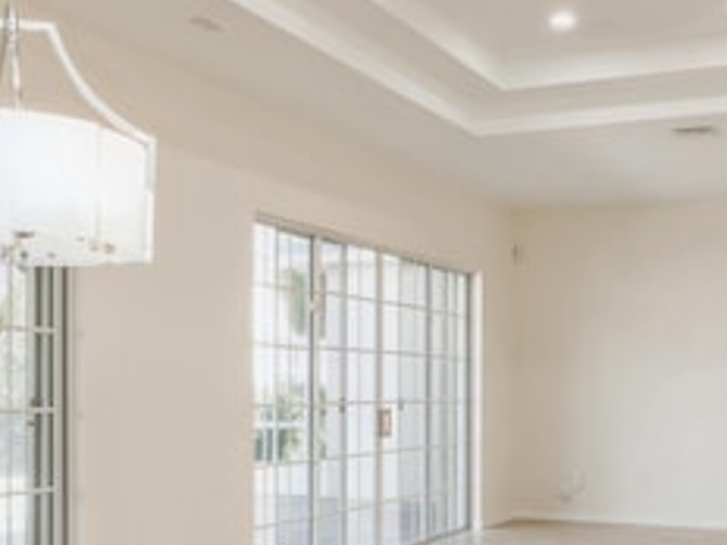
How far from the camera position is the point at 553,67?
259 inches

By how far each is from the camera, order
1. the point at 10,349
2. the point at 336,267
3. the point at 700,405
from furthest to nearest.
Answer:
the point at 700,405 > the point at 336,267 > the point at 10,349

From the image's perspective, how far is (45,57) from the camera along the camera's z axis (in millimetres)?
5025

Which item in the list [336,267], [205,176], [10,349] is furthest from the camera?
[336,267]

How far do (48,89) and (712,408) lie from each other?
6.41m

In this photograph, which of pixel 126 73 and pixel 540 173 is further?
pixel 540 173

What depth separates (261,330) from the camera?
665 centimetres

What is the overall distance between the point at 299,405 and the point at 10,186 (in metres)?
4.76

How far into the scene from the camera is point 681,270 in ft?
30.6

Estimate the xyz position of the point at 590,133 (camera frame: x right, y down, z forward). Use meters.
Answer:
(1.53, -0.91, 7.04)

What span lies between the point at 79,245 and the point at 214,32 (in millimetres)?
3048

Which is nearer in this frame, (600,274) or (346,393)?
(346,393)

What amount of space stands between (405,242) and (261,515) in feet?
8.29

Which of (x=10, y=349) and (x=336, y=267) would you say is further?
(x=336, y=267)

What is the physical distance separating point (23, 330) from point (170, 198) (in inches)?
42.9

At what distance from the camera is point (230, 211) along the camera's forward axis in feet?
20.1

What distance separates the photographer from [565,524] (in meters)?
9.30

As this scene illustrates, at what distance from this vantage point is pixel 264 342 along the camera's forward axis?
6.67m

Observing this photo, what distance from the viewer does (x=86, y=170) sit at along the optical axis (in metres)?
2.42

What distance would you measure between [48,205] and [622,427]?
7.87 metres

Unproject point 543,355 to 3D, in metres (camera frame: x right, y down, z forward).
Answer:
(1.73, 0.81, 9.83)

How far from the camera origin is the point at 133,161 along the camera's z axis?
8.61 ft

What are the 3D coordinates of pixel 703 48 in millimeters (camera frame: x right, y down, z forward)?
(1973, -1273, 6113)
